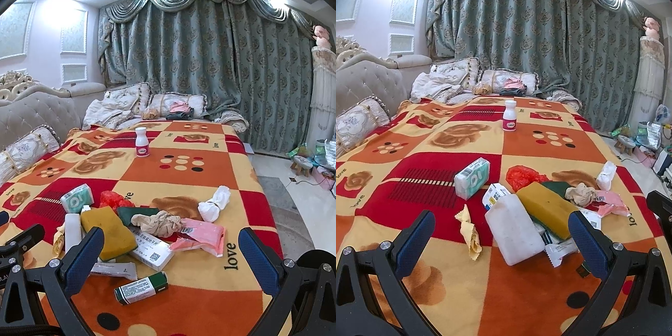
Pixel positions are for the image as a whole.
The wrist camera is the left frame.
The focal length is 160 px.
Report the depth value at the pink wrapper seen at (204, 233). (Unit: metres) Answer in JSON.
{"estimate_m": 0.252}
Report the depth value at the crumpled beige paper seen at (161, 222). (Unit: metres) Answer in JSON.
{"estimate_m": 0.256}
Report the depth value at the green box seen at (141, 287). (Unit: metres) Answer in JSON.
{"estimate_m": 0.167}
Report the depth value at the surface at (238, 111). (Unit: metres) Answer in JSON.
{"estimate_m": 1.614}
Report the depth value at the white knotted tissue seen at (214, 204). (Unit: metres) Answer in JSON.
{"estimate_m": 0.310}
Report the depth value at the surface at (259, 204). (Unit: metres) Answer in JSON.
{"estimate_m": 0.335}
